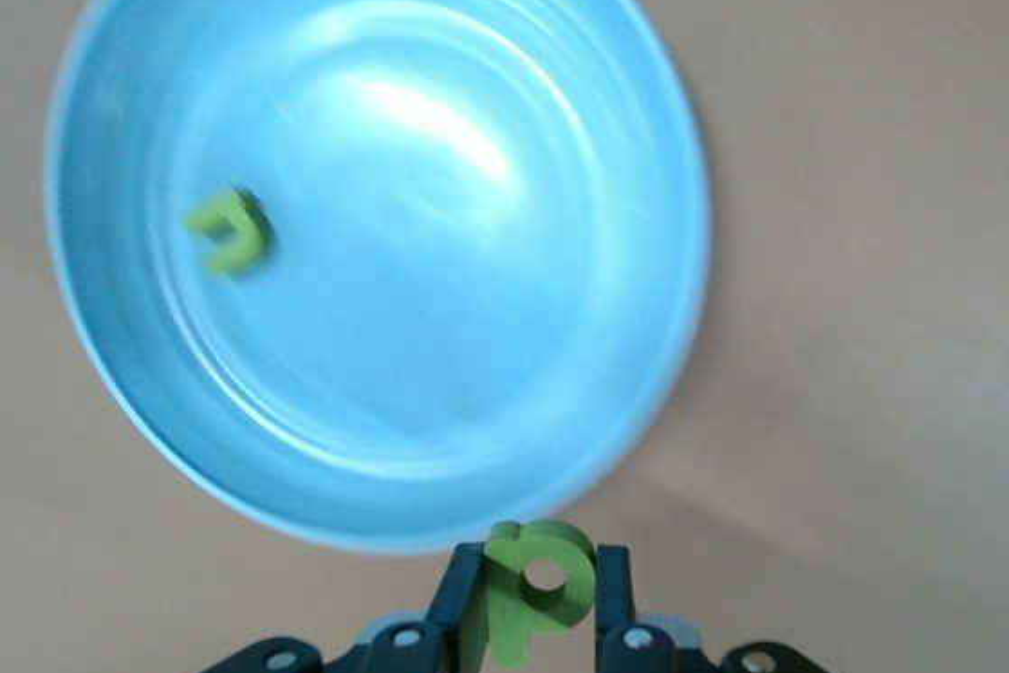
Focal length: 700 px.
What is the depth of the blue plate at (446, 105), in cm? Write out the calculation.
Real span: about 20.0 cm
Edge pixels: (51, 229), (708, 229)
Apparent span = 708 - 51 = 657 px
Distance = focal length * real span / apparent span = 700 * 20.0 / 657 = 21.3 cm
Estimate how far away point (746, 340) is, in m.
0.222
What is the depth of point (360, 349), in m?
0.230
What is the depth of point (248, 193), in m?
0.226
